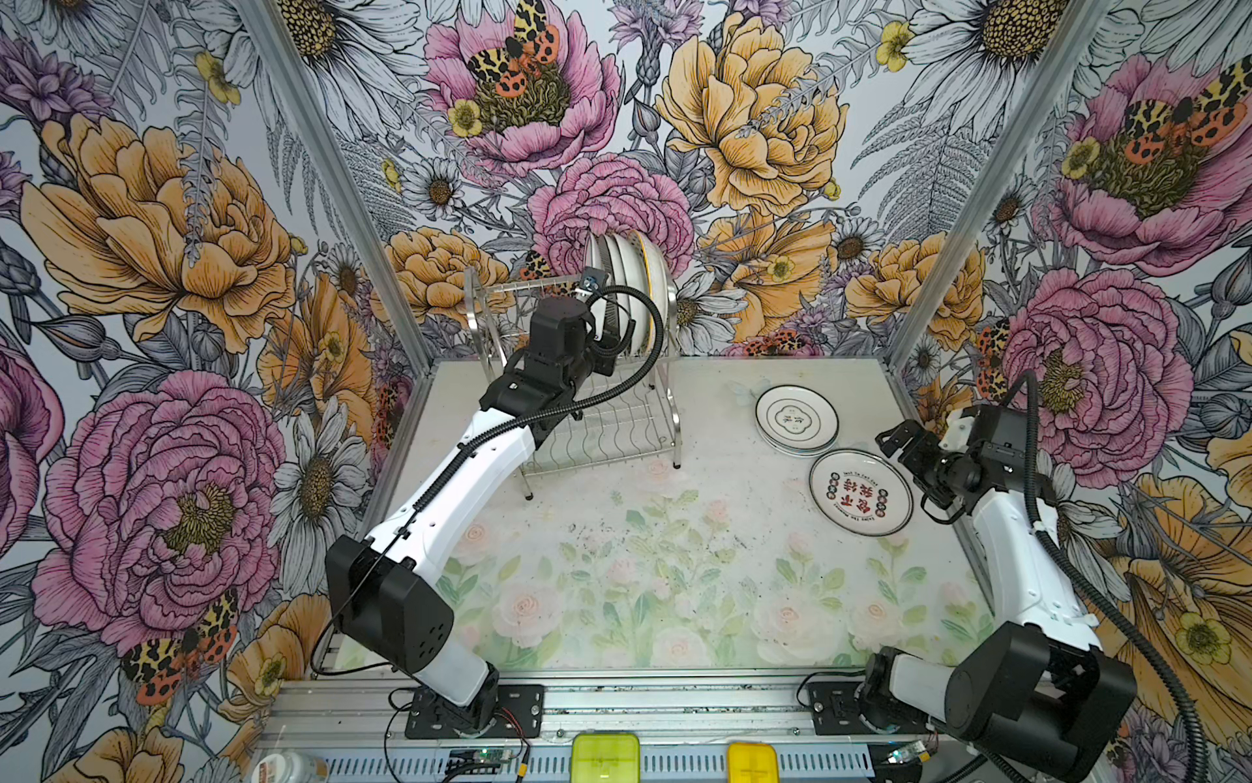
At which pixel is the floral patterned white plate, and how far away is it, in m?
(852, 487), 1.008 m
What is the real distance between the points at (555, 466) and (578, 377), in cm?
40.7
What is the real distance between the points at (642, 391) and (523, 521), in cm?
38.1
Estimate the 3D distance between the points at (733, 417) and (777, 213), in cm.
44.3
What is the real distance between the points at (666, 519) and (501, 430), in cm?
52.8
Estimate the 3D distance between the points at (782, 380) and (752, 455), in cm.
23.9
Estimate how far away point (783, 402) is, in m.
1.125
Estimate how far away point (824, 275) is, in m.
1.096
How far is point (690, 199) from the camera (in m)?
0.969
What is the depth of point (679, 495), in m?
0.998
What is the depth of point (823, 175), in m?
0.932
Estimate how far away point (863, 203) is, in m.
0.972
